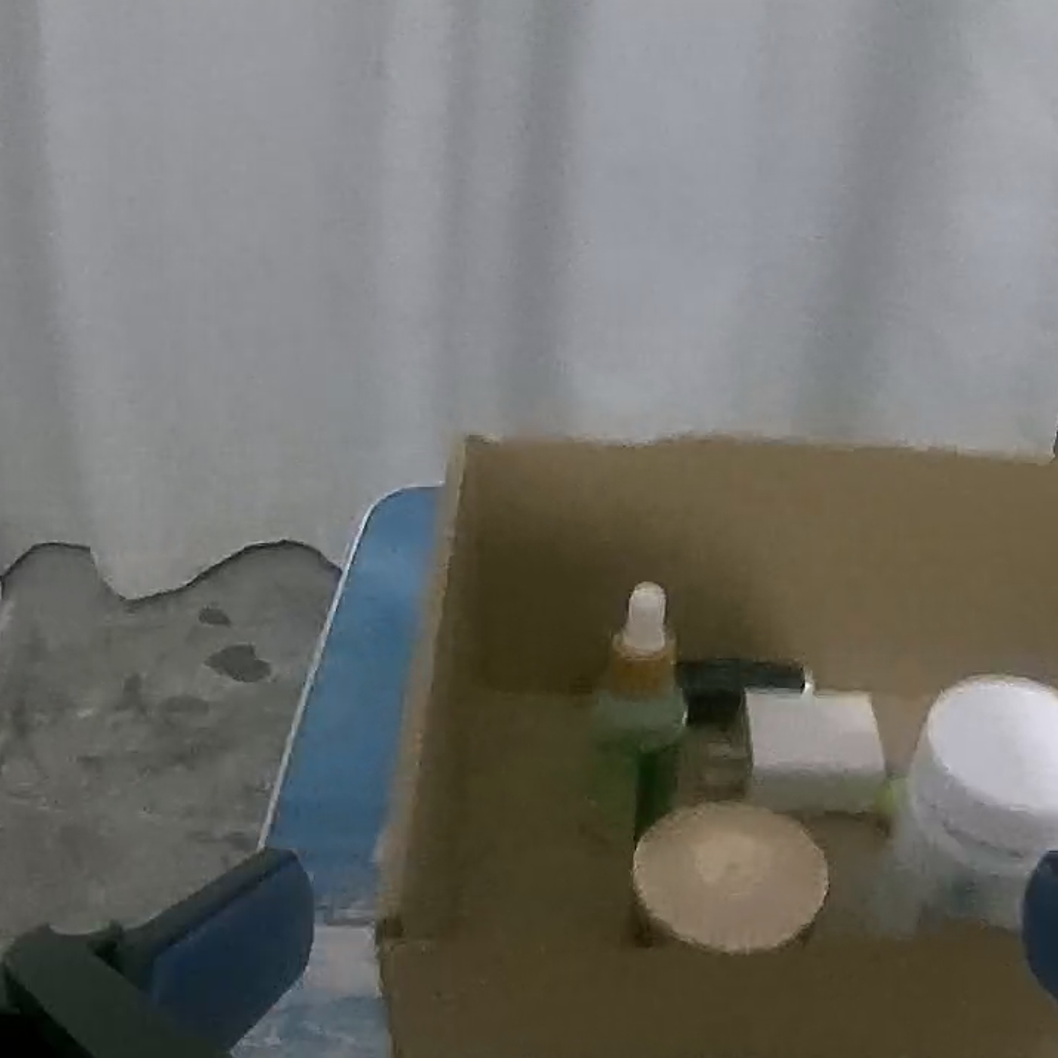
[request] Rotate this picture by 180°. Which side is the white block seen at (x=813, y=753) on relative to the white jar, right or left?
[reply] Right.
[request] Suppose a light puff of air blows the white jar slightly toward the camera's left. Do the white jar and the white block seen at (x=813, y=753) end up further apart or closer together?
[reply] Closer together.
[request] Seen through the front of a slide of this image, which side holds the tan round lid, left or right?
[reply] Right.
